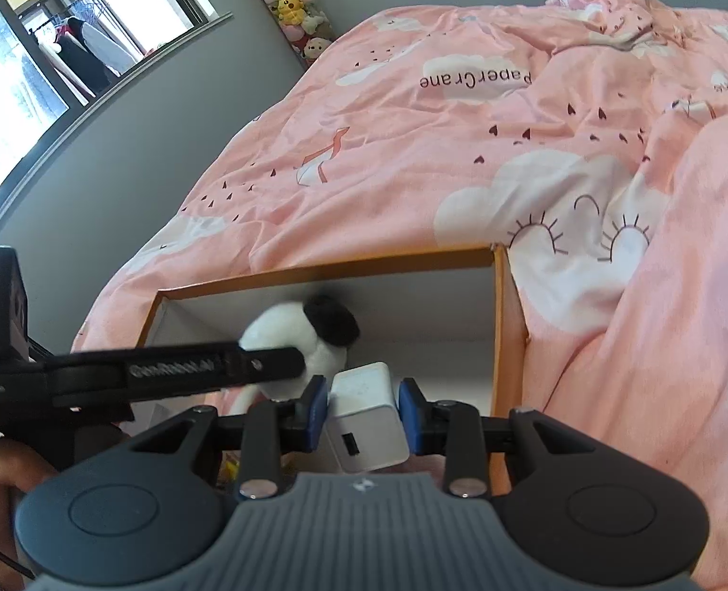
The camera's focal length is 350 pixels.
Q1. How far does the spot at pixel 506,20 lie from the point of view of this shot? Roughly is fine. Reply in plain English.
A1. The distance between the lens and the spot at pixel 506,20 is 462 millimetres.

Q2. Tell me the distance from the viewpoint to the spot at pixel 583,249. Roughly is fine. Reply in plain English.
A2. From the lens, the spot at pixel 583,249 is about 252 millimetres away.

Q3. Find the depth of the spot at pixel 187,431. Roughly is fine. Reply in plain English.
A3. The spot at pixel 187,431 has a depth from the camera of 78 millimetres.

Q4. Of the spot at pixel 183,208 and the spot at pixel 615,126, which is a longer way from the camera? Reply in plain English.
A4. Comparing how far the spot at pixel 183,208 and the spot at pixel 615,126 are from the camera, the farther is the spot at pixel 183,208.

